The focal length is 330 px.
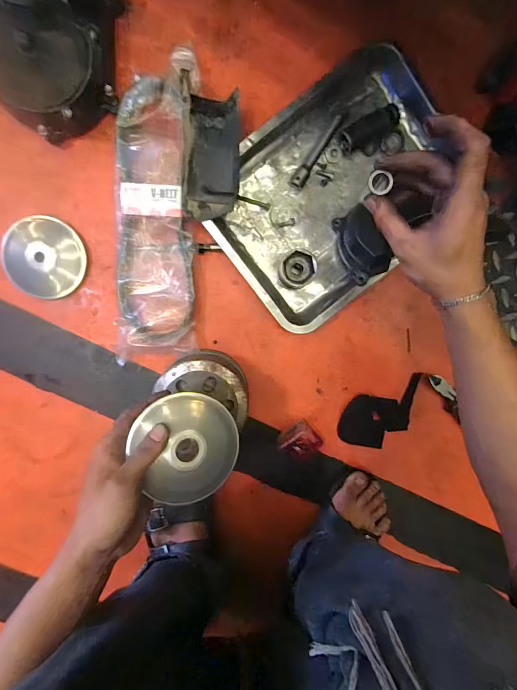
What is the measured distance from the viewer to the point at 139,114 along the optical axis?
16.88 inches

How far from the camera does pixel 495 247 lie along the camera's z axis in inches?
20.12

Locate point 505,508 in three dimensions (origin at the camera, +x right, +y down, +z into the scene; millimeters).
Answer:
(243, 160, 323)

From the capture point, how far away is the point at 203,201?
435 millimetres

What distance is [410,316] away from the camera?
0.518 meters

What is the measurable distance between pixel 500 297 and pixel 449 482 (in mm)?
315

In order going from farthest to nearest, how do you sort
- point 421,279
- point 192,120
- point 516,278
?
point 516,278
point 192,120
point 421,279

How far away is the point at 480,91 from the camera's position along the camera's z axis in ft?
1.576

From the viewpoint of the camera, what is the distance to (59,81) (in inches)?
15.46

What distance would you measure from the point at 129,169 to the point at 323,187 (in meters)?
0.273

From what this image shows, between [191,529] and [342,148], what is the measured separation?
60.3cm

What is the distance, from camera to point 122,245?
1.504ft

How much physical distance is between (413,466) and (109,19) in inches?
31.22

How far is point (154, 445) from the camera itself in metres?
0.305

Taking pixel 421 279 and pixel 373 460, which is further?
pixel 373 460

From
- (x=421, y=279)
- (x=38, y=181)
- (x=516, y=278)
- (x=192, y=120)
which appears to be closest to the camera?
(x=421, y=279)

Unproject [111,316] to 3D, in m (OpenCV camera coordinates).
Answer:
(-0.225, -0.043, 0.501)

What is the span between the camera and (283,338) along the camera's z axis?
0.516 metres

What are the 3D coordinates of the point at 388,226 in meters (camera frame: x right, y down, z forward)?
(0.119, -0.109, 0.300)

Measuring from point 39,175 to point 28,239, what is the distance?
96 mm

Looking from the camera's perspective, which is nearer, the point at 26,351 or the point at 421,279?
the point at 421,279

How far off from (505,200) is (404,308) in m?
0.220
